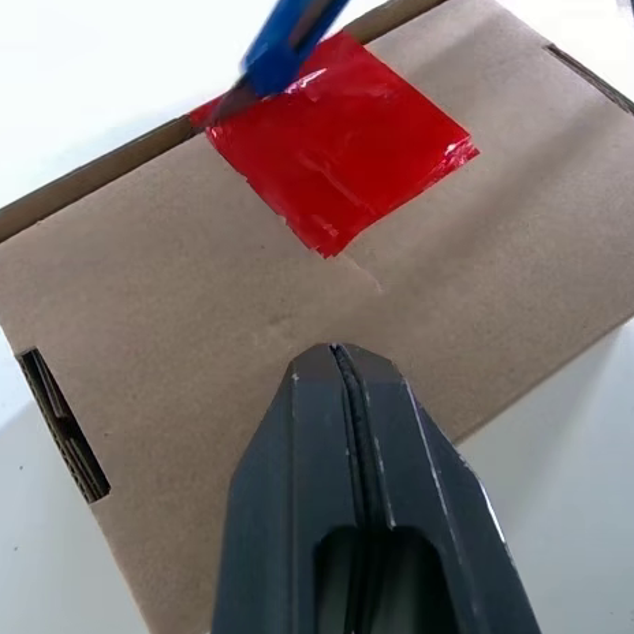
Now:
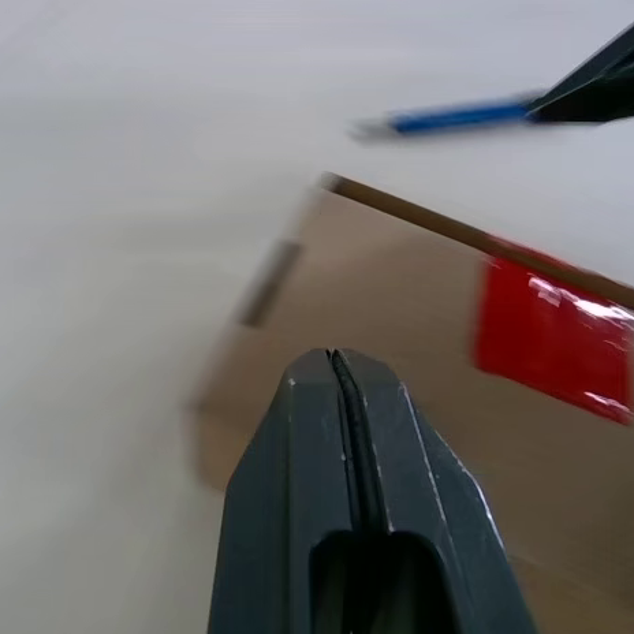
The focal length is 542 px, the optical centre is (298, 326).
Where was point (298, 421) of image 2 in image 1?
on the gripper
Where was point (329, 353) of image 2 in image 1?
on the gripper
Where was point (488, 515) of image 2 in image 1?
on the gripper
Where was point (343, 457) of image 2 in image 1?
on the gripper
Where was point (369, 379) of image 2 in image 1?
on the gripper
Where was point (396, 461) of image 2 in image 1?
on the gripper
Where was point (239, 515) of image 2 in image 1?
on the gripper
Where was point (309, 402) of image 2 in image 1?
on the gripper
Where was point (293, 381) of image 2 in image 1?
on the gripper
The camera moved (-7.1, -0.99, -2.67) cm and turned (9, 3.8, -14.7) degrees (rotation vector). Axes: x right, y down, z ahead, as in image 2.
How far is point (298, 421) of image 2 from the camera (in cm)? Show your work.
In image 1: it moves with the camera, so can't triangulate
Depth: about 6.7 cm
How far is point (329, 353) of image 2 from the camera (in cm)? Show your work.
In image 1: it moves with the camera, so can't triangulate
Depth: about 9.0 cm
